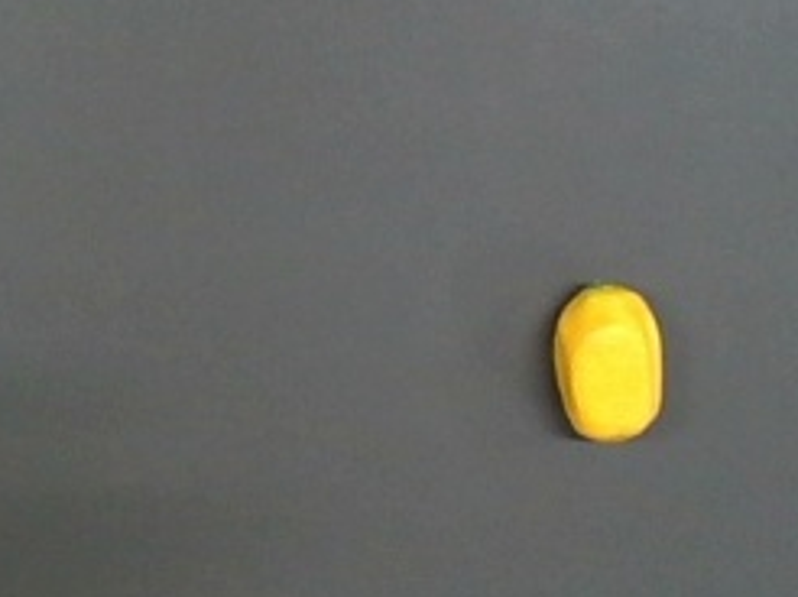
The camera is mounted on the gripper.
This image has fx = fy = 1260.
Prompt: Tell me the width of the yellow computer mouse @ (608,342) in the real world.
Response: roughly 0.051 metres

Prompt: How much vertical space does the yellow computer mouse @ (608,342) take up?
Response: roughly 0.041 metres

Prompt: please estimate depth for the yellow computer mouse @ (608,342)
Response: roughly 0.609 metres

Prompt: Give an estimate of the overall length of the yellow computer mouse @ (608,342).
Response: roughly 0.076 metres

